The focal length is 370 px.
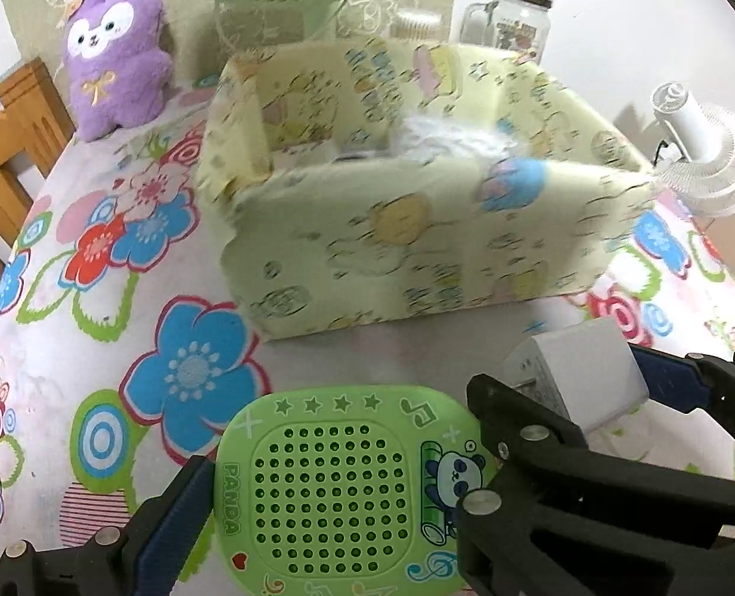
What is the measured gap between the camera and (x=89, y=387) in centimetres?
16.2

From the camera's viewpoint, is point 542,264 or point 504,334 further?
point 504,334

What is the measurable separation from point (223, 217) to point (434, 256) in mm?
80

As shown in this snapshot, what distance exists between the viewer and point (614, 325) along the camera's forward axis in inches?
4.73

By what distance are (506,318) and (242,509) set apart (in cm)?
16.3

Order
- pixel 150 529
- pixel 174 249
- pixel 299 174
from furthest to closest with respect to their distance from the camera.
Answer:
1. pixel 174 249
2. pixel 299 174
3. pixel 150 529

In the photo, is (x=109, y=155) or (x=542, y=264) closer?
(x=542, y=264)

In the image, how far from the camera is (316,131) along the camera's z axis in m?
0.23

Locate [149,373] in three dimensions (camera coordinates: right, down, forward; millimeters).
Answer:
(-117, 37, 168)

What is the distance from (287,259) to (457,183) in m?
0.06

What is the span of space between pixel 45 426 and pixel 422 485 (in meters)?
0.22

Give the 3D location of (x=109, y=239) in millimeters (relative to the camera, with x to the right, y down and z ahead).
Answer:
(-193, -53, 227)

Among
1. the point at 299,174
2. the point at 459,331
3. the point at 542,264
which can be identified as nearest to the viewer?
the point at 299,174

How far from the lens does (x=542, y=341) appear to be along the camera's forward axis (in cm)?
11.4

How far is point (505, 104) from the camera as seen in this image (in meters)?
0.23

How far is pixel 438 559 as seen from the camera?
8.4cm

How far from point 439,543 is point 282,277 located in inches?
4.17

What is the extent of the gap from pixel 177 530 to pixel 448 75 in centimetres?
27.9

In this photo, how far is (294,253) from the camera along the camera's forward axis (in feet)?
0.41

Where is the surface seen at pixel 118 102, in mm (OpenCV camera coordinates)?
(-269, -236, 297)

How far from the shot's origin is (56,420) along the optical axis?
5.85 inches

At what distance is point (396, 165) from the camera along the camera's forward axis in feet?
0.34

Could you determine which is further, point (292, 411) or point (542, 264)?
point (542, 264)
